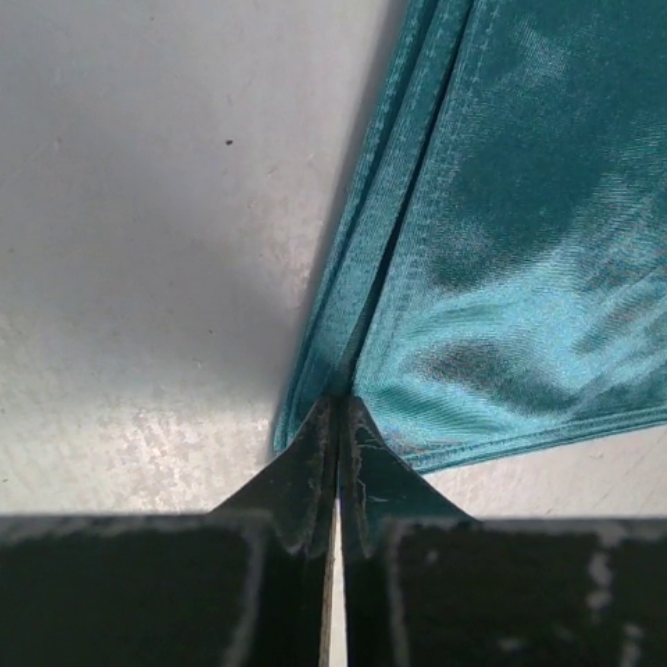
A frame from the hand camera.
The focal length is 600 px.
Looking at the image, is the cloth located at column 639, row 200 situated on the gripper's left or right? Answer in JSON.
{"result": "right"}

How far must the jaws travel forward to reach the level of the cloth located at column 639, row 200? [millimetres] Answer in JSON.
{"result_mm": 45}

